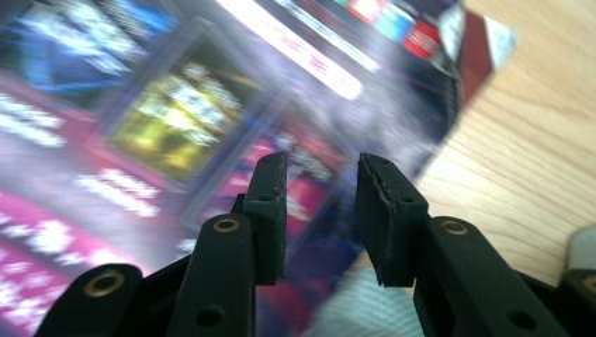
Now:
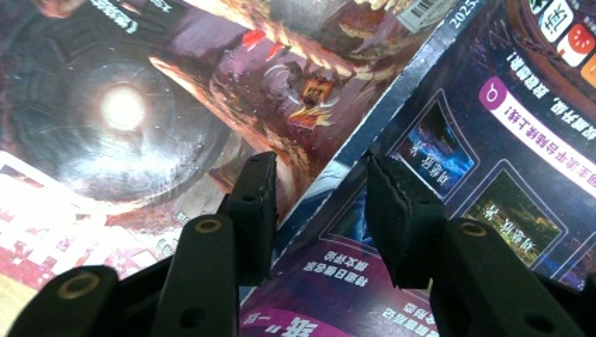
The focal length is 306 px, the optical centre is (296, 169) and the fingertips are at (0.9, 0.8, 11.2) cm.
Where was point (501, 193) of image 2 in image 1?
[203, 52]
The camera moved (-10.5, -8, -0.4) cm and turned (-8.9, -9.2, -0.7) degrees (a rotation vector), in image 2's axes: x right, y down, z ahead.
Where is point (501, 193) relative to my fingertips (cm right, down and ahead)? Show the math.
In image 1: (203, 52)
Lens distortion: small
With the camera's turn undone = (203, 52) rotated by (8.9, 9.2, 0.7) degrees = (252, -2)
Shift in x = 252 - 501 = -249 px
Pixels from centre = 252 - 296 = -44 px
Depth = (focal length · move right - pixels from centre · move ahead) / shift = (306 · (-10.5) - (-44) · (-0.4)) / (-249) = (-3213 - 17.6) / (-249) = -3230.6 / (-249) = 13.0 cm
Right of the camera = (x - centre x) · depth / focal length = (501 - 296) · 13.0 / 306 = 8.7 cm
Down from the camera = (y - centre y) · depth / focal length = (193 - 169) · 13.0 / 306 = 1.0 cm
From the fingertips = (right, down, depth) - fingertips = (8.7, 1.0, 13.0) - (0.9, 0.8, 11.2) = (7.8, 0.2, 1.8) cm
Between the fingers? no
